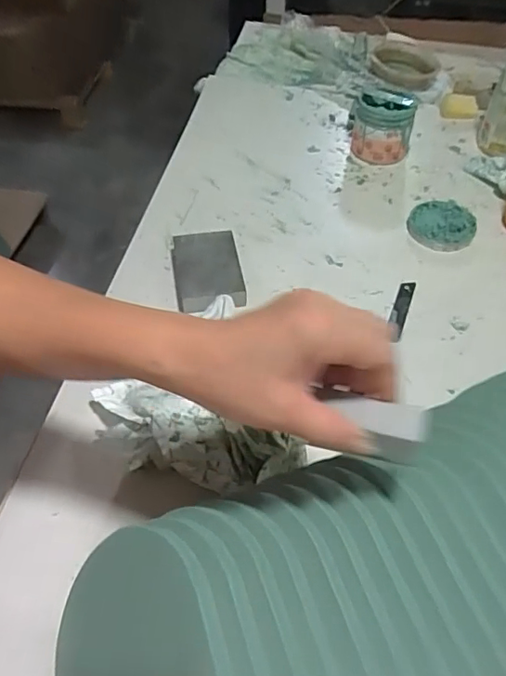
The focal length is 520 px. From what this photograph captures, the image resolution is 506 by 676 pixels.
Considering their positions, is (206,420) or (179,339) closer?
(179,339)

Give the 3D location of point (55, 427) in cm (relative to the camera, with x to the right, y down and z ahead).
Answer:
(-17.6, 8.1, 47.2)

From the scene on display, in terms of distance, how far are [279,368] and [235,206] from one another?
46.1 cm

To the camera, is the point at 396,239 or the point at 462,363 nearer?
the point at 462,363

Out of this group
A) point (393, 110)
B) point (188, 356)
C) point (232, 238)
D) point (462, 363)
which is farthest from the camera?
point (393, 110)

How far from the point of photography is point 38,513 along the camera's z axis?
1.402 feet

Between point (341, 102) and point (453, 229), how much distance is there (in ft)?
1.143

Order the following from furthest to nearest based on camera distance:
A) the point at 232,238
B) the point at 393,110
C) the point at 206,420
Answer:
the point at 393,110
the point at 232,238
the point at 206,420

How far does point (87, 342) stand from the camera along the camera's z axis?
291 mm

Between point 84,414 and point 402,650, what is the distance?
335mm

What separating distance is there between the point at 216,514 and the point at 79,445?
0.188m

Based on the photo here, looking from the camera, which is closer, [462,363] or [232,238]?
[462,363]

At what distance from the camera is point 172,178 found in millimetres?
694

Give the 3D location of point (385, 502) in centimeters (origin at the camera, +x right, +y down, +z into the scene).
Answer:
(8.4, 10.5, 31.8)

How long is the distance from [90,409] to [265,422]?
0.276 meters

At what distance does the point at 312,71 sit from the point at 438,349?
0.658 meters

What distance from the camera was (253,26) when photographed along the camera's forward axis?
1.090 meters

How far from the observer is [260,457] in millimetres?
419

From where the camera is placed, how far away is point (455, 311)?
564 mm

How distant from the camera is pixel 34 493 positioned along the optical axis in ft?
1.433

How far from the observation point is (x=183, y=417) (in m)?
0.418

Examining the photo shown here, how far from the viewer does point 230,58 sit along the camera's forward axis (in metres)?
0.975

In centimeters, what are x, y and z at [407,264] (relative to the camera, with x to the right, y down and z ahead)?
(18.6, -8.7, 61.7)
